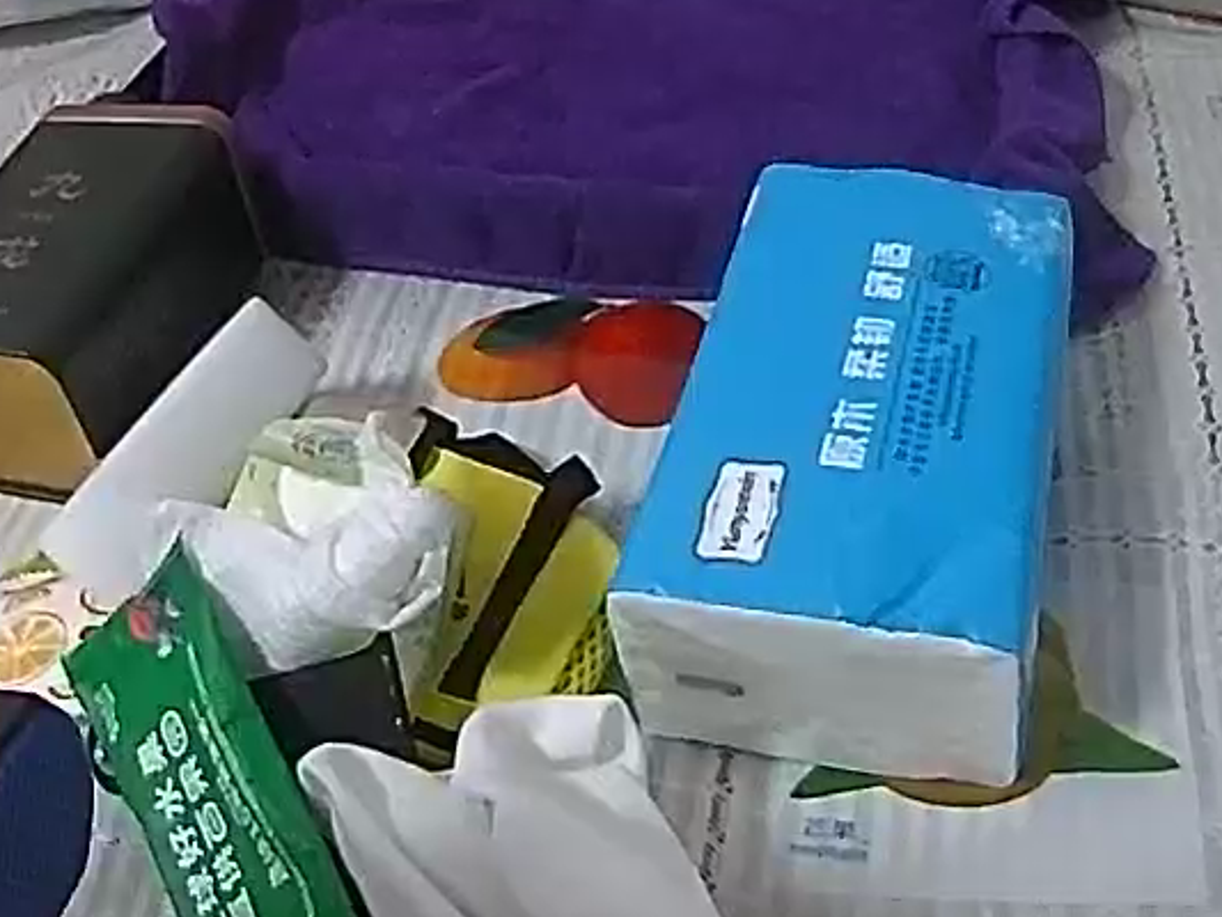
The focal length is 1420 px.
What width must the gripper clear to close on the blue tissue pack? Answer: Roughly 86 mm.
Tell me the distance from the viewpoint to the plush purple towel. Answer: The camera is 547 mm from the plush purple towel.
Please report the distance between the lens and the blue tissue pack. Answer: Roughly 288 mm from the viewpoint.
